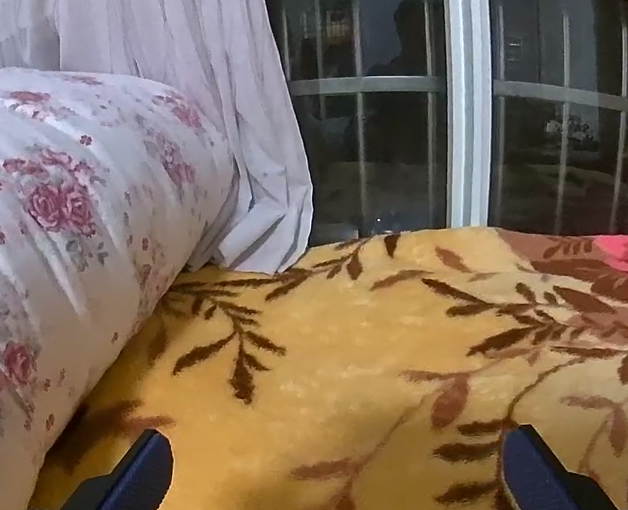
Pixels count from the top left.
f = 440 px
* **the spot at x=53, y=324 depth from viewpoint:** 22.3 cm
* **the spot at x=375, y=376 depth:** 34.1 cm
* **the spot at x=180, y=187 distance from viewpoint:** 40.6 cm
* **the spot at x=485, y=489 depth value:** 22.5 cm
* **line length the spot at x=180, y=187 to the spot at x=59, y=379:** 22.5 cm
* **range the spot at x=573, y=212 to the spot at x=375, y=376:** 52.5 cm
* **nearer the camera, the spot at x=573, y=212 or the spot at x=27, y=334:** The spot at x=27, y=334
